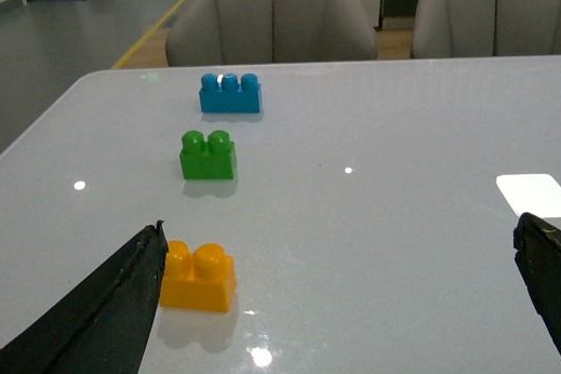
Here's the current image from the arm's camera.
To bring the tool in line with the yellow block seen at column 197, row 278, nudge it left.
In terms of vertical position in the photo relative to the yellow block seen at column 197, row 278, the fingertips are further up.
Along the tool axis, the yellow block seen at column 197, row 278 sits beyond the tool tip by 17.6 centimetres.
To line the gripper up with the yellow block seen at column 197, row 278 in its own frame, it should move 8.7 centimetres to the left and 22.5 centimetres down.
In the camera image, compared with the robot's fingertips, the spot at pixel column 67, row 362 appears lower.
